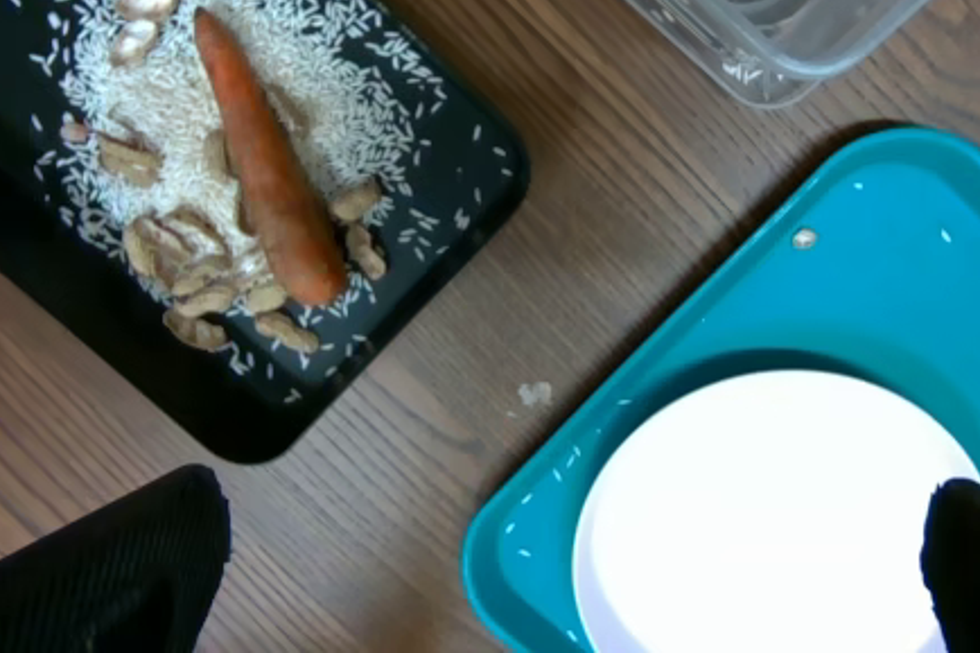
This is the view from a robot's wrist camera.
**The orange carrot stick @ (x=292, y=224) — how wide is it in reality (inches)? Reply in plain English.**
Measured across, the orange carrot stick @ (x=292, y=224) comes to 1.0 in.

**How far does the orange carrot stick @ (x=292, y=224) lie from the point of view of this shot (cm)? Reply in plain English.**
The camera is separated from the orange carrot stick @ (x=292, y=224) by 29.9 cm.

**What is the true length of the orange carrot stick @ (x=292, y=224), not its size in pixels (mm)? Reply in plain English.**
Tip to tip, the orange carrot stick @ (x=292, y=224) measures about 132 mm.

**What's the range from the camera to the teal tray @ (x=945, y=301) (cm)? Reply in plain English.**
The camera sees the teal tray @ (x=945, y=301) at a depth of 31.8 cm.

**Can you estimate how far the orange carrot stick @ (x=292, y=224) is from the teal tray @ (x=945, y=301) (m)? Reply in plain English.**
The 3D distance between the teal tray @ (x=945, y=301) and the orange carrot stick @ (x=292, y=224) comes to 0.279 m.

